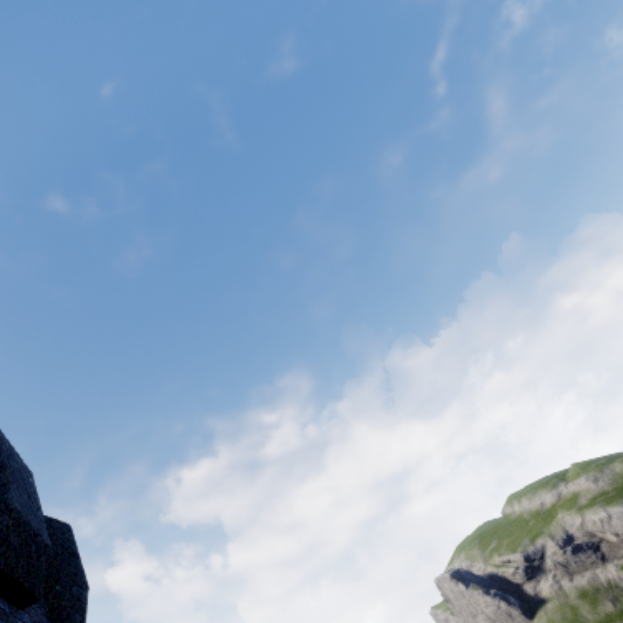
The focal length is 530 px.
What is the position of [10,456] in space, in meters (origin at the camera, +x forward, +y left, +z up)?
(5.85, 3.67, -1.78)

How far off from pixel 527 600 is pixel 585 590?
831cm

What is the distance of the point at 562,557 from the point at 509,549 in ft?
26.2

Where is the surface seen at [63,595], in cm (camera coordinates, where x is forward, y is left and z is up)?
(699, 371, -427)

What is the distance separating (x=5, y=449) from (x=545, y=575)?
84529mm

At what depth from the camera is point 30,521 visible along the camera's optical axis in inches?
218

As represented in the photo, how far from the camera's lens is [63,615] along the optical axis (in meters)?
6.76

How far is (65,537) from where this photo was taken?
25.5 ft

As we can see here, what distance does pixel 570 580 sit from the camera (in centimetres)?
7137

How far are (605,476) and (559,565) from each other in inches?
554

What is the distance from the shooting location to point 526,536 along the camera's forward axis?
260 feet

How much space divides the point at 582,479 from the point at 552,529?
8877 mm

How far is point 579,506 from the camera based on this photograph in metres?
75.1

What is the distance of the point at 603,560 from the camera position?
7046 cm

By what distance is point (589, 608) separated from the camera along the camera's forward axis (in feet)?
220

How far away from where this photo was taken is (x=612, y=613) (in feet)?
212

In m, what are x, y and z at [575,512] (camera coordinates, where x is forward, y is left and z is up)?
(74.55, -35.72, -28.33)
